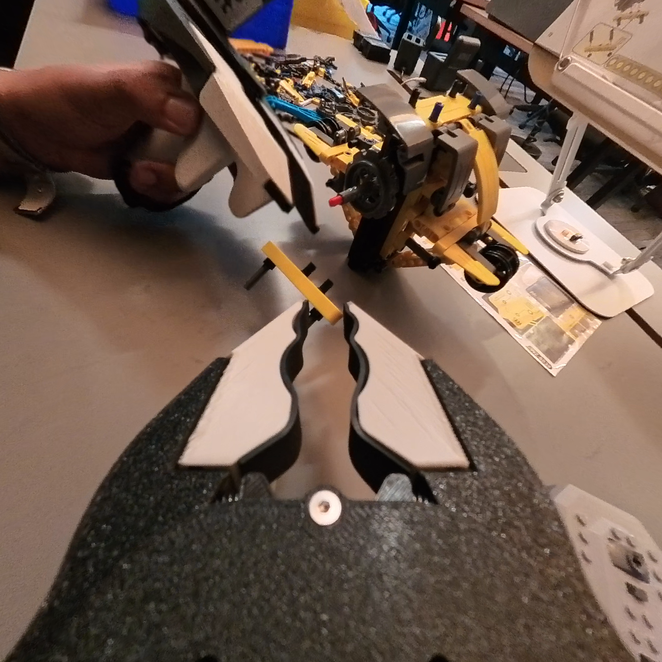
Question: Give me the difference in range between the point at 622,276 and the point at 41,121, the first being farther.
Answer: About 19.3 cm.

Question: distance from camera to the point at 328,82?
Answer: About 48.0 cm.

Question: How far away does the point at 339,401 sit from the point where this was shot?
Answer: About 18.4 cm.

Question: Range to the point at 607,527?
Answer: About 14.5 cm.

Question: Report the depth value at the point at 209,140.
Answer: About 14.6 cm.

